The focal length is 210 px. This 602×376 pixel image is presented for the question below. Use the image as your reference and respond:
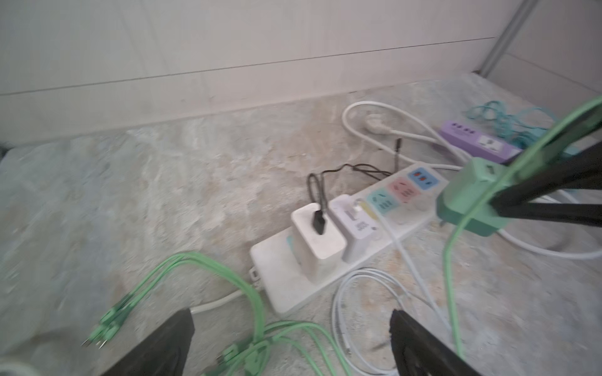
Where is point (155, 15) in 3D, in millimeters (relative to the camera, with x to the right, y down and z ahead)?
(-227, -290, 353)

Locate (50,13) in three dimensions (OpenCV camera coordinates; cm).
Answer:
(-36.0, -26.2, 31.6)

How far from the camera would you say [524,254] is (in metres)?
0.282

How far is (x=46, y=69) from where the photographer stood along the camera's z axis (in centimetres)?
35.6

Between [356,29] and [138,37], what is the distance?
43.1 cm

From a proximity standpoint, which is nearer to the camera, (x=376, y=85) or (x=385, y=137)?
(x=385, y=137)

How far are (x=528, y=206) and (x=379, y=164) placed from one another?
252 mm

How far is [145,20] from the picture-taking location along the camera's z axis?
35.3 centimetres

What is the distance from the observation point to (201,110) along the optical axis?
0.484 meters

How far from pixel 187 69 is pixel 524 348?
63.0 cm

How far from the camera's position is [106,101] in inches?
16.31

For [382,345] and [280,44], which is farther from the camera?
[280,44]

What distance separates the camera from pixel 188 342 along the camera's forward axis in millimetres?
88

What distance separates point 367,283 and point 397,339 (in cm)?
18.2

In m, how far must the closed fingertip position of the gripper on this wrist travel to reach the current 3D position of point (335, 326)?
0.164

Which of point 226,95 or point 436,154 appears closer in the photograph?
point 436,154

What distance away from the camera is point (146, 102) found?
43.8cm

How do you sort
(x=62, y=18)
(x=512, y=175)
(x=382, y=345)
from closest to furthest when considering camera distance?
1. (x=512, y=175)
2. (x=382, y=345)
3. (x=62, y=18)

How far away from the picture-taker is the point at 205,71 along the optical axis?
433 mm

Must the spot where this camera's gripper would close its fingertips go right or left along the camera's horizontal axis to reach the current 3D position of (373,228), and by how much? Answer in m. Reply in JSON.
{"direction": "right", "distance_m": 0.081}

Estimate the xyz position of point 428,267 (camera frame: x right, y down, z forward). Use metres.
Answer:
(0.176, 0.082, 0.269)

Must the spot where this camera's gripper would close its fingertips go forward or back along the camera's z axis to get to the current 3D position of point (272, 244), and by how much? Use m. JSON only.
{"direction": "forward", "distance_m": 0.157}

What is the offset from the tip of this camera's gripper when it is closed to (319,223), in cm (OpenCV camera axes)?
(2.6, -3.1, 9.2)

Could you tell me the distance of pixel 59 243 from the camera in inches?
10.98

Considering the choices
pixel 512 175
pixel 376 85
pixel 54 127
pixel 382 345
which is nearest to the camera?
pixel 512 175

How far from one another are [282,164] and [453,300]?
0.295m

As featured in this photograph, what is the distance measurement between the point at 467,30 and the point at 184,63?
27.53 inches
